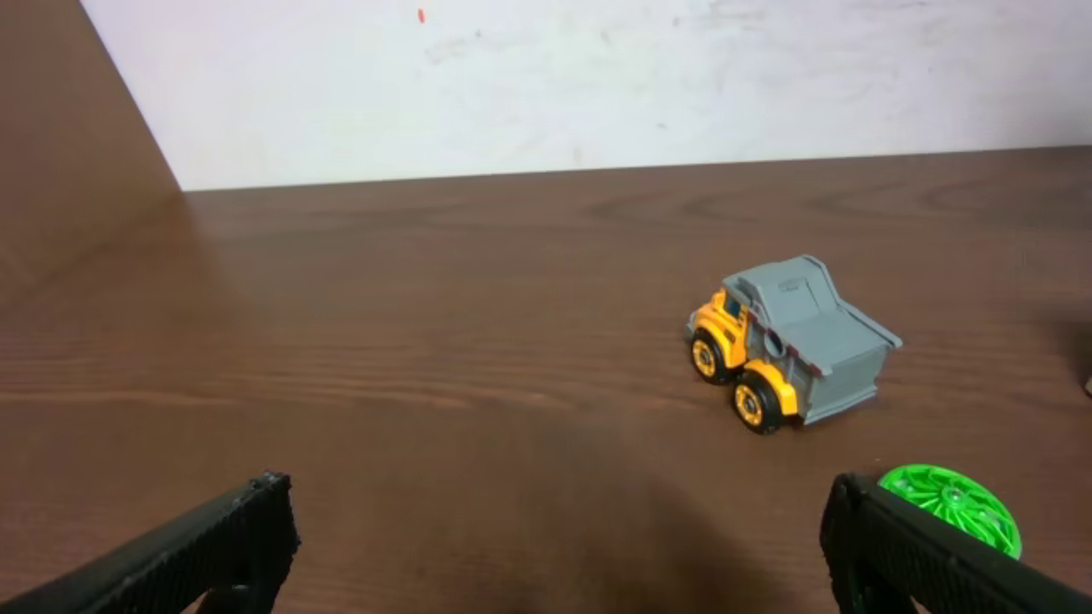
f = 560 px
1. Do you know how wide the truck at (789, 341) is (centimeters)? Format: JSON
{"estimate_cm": 9.0}
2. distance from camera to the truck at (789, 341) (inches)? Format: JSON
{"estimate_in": 10.4}
